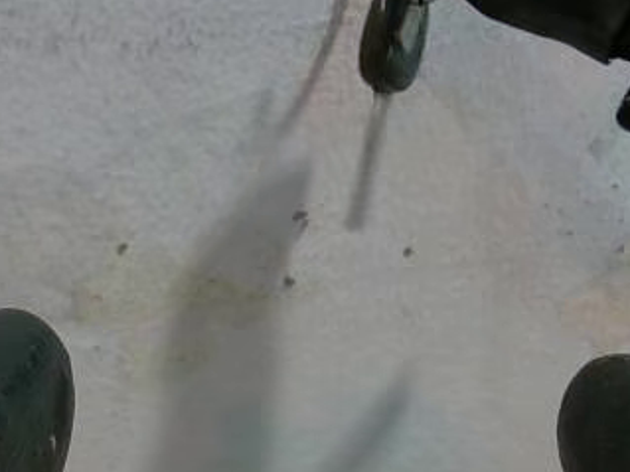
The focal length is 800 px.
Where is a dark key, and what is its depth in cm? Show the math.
Location: (392, 38)
Edges: (363, 28), (424, 43)
Apparent size = √((424 − 363)² + (43 − 28)²) = 63 px
Real size ≈ 2.1 cm
Depth = focal length × real size / apparent size = 800 × 2.1 / 63 = 26.7 cm
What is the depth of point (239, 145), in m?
0.274
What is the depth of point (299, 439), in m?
0.340
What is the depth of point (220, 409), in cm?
31.8
